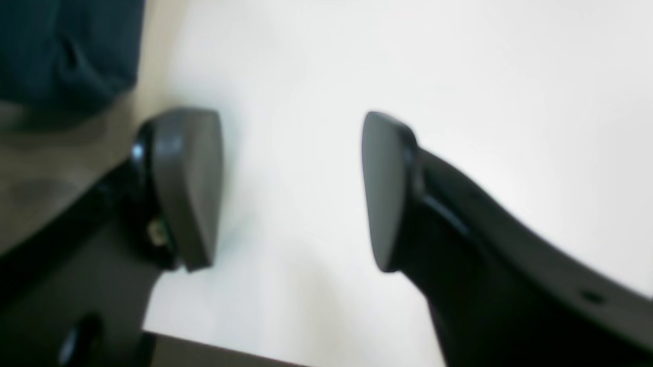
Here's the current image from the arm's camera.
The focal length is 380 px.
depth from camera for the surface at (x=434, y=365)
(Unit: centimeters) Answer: 19.3 cm
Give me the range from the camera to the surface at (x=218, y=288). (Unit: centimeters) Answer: 17.4 cm
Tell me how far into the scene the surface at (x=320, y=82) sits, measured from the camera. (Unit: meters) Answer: 0.177 m
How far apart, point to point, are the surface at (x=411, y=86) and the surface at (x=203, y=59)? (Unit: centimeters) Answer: 9.8 cm
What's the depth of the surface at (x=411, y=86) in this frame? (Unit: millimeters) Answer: 185 mm
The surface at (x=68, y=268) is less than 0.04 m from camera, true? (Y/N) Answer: N
